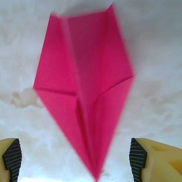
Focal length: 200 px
Along the gripper's pointing direction, would the paper plane at (85, 96) lie beyond a 300 millimeters advance? Answer in JSON. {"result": false}
aligned with the paper plane at (85, 96) within 30 millimeters? Answer in JSON. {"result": false}
